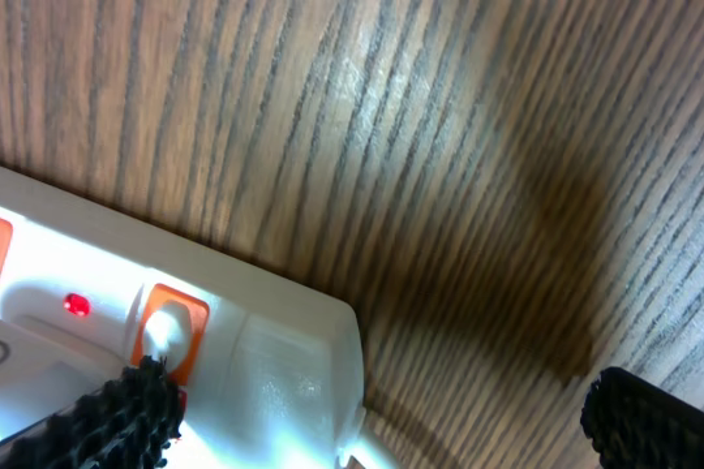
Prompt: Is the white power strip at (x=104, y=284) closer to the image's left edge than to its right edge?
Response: yes

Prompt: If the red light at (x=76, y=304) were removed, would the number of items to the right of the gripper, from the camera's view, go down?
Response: no

